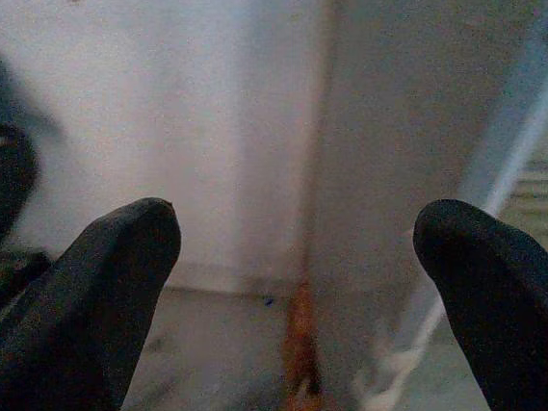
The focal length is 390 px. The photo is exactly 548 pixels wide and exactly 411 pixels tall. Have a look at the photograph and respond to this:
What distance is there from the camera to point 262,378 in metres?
0.84

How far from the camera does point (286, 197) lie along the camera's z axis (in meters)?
0.78

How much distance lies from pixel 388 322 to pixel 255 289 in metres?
0.65

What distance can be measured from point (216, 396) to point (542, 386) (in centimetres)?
84.0

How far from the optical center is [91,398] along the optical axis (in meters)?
0.07

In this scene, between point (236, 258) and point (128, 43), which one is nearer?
point (128, 43)

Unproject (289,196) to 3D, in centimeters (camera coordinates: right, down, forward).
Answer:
(3.0, -1.7, 78.2)

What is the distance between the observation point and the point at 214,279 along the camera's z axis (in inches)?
37.21

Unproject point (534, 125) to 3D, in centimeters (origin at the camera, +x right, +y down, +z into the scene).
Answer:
(12.4, -3.8, 18.4)

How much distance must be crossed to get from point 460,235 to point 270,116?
60.8cm

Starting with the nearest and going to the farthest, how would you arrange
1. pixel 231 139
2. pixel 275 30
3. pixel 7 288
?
pixel 275 30 → pixel 231 139 → pixel 7 288

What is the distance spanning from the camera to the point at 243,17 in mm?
569

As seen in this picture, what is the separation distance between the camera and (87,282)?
0.06 metres

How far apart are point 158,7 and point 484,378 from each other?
0.62 m

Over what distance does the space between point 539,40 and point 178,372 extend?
2.779ft

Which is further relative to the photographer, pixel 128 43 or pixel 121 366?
pixel 128 43

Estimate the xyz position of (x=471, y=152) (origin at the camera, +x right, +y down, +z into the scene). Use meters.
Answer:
(0.110, -0.030, 0.217)

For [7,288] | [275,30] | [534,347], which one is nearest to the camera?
[534,347]

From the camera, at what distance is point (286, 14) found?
56.4 cm

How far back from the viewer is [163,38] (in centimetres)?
59.3

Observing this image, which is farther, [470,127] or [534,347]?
[470,127]

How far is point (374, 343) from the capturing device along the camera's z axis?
37.0 cm
